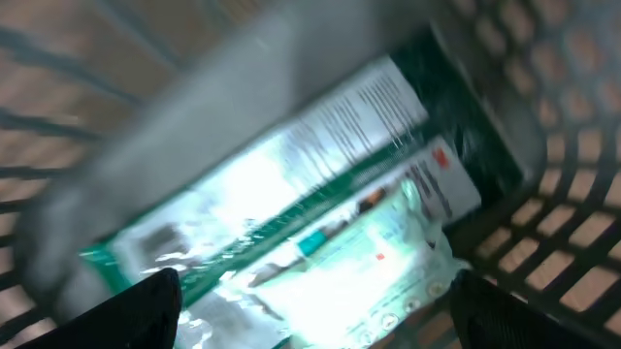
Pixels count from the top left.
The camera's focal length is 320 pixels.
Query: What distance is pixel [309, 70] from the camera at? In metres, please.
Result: 0.226
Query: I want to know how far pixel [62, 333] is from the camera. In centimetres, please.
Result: 5.9
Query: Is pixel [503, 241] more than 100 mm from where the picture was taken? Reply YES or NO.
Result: YES
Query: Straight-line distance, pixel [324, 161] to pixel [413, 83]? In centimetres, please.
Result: 8.6
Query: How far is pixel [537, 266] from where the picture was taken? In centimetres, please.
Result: 19.1
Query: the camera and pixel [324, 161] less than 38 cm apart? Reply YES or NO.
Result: YES
